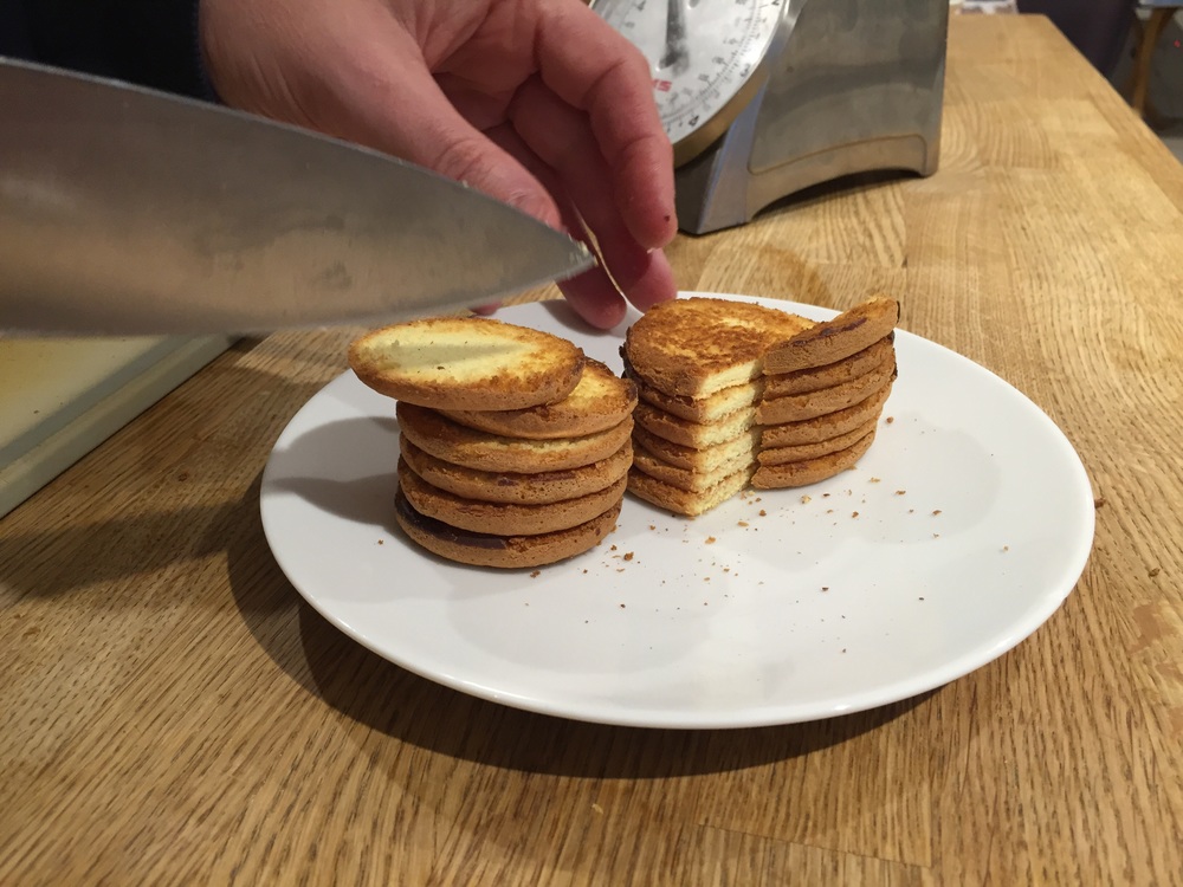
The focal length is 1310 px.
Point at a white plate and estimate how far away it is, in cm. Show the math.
Location: (723, 571)
Edge pixels: (291, 577), (1090, 542)
Size in pixels = √((1090 − 291)² + (577 − 542)²) = 800 px
Actual size ≈ 25.2 cm
Distance from the camera = focal length × actual size / size in pixels = 1310 × 25.2 / 800 = 41.3 cm
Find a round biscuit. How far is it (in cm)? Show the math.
Location: (467, 364)
Edge pixels: (349, 357), (581, 369)
Size in pixels = √((581 − 349)² + (369 − 357)²) = 232 px
Actual size ≈ 7.5 cm
Distance from the camera = focal length × actual size / size in pixels = 1310 × 7.5 / 232 = 42.3 cm
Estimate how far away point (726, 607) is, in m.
0.41
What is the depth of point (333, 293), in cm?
36.1
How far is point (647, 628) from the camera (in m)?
0.40
